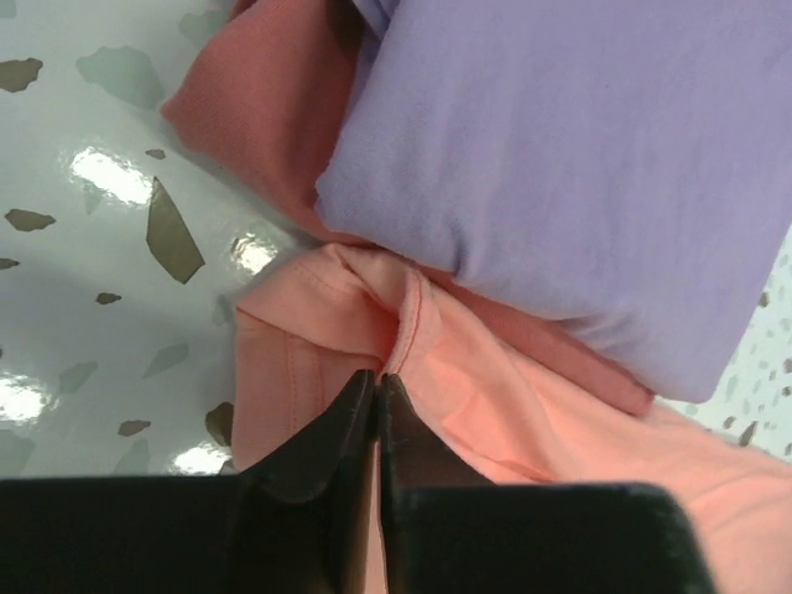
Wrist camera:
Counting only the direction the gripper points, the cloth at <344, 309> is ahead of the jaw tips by 2.6 cm.
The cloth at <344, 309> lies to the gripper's left.
